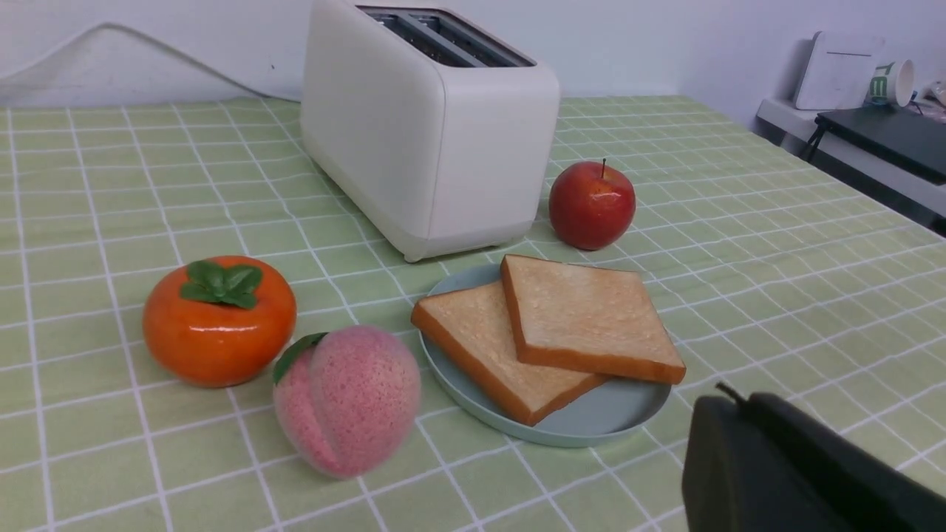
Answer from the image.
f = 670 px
Q1. If the persimmon at 218,318 is pushed straight away from the apple at 593,198, which way does the persimmon at 218,318 slide in the image, right or left?
A1. left

Q2. With fake shallow focus locked on the nearest part of the scene, which of the persimmon at 218,318 or the apple at 593,198 would look crisper?
A2. the persimmon

Q3. If this photo were mirrored by mistake, on which side of the persimmon at 218,318 would the apple at 593,198 appear, right or left?
A3. left

Q4. If the persimmon at 218,318 and the apple at 593,198 were lined up directly in front of the lens without changing how far each is from it, which would stay fully visible, the apple at 593,198 or the persimmon at 218,318?
A4. the persimmon

